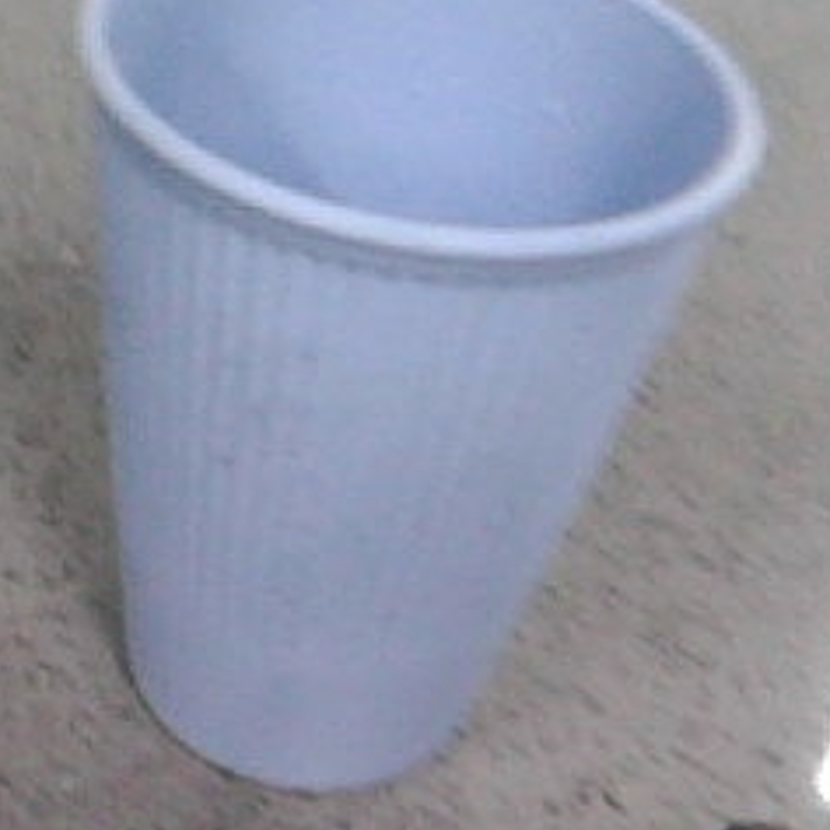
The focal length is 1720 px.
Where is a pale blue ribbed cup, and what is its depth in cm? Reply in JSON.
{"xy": [422, 166], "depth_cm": 25.6}
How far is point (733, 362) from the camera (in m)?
0.360
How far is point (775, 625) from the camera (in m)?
0.301
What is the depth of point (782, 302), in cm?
38.0
